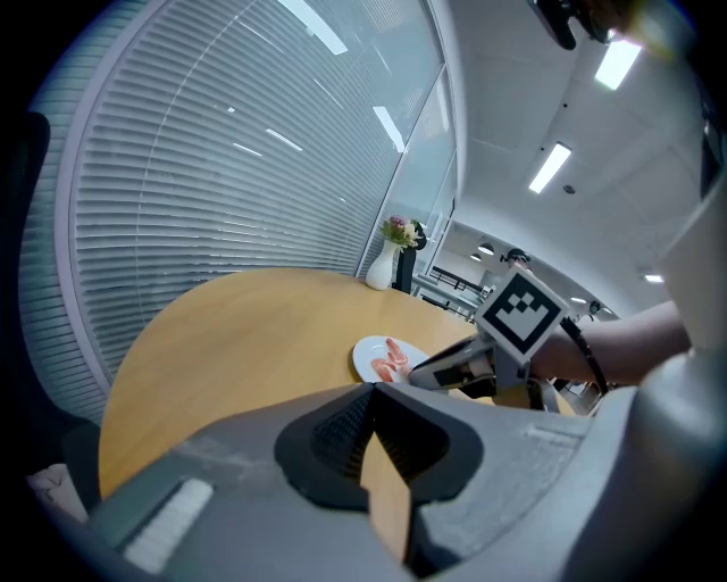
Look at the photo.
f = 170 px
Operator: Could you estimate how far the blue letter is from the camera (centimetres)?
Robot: Not in view.
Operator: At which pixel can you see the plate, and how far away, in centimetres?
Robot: (x=369, y=358), 22.6 centimeters
